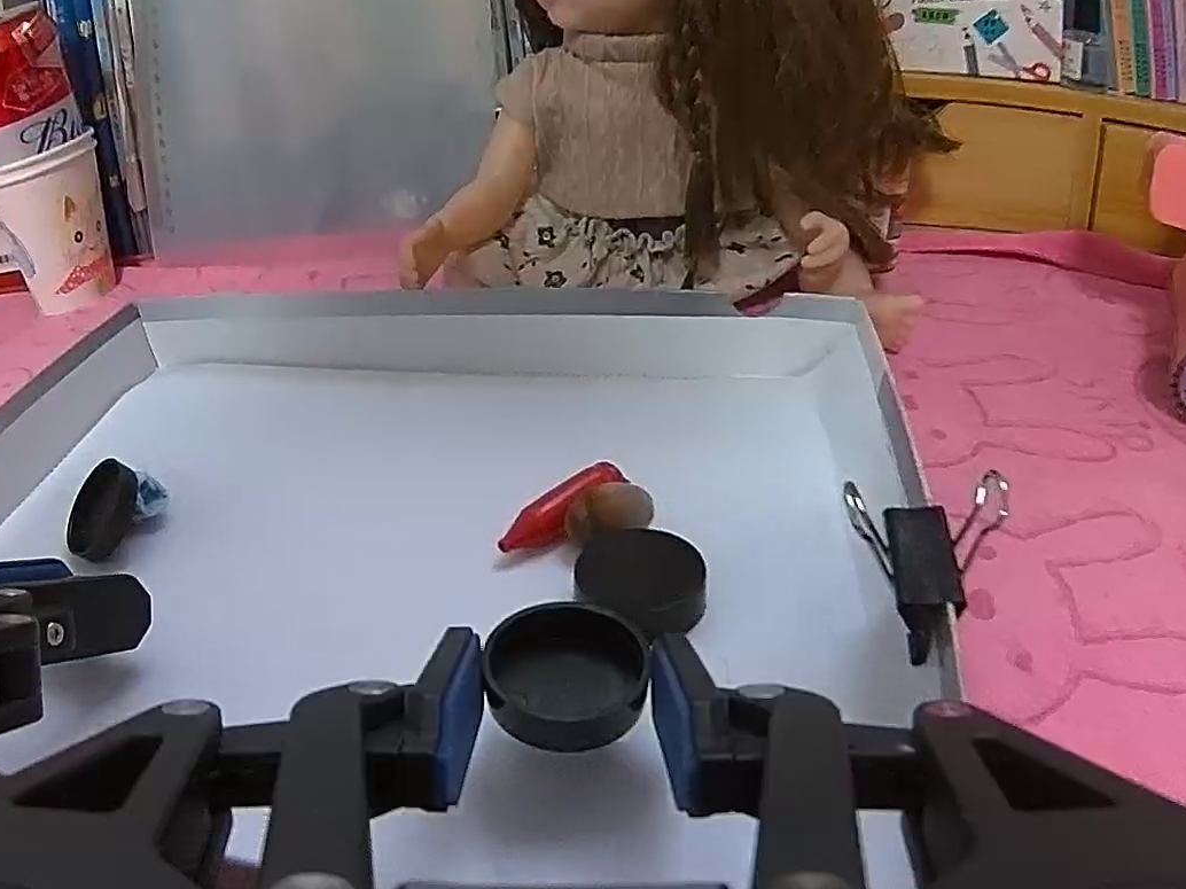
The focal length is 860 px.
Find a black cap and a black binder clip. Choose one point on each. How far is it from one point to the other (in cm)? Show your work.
Black cap: at (647, 576), depth: about 21.0 cm
Black binder clip: at (915, 550), depth: about 17.9 cm
Offset across the image: about 5.9 cm
Depth offset = 21.0 - 17.9 = 3.1 cm
Straight-line distance = sqrt(offset across the image^2 + depth offset^2) = sqrt(5.9^2 + 3.1^2) = 6.7 cm
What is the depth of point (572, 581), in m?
0.227
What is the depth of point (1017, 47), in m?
0.369
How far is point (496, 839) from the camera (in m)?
0.164
